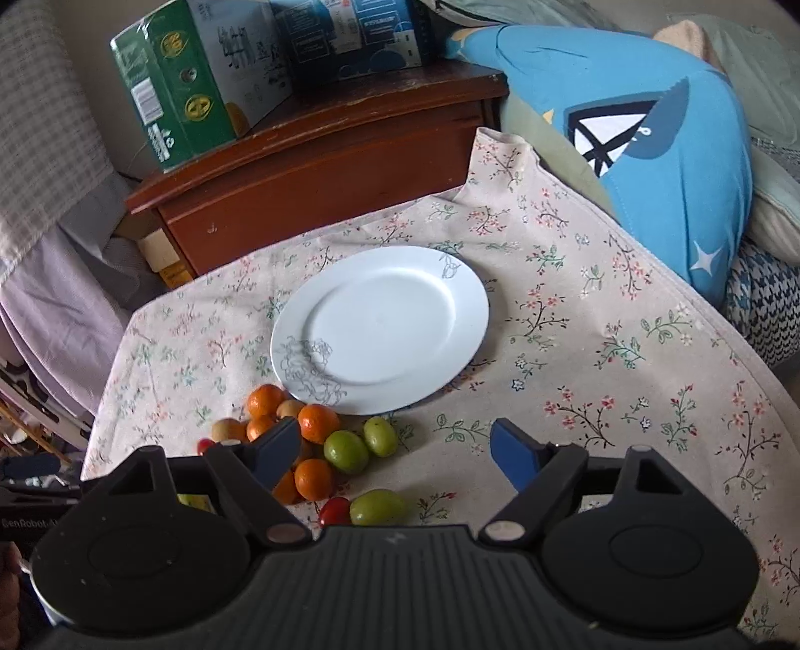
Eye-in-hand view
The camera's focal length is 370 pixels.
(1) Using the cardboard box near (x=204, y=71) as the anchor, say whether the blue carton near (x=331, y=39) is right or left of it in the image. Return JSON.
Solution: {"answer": "right"}
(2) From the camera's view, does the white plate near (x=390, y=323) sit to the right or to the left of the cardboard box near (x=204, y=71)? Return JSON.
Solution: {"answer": "right"}
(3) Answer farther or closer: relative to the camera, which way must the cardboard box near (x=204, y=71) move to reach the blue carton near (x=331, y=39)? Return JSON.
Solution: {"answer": "farther"}
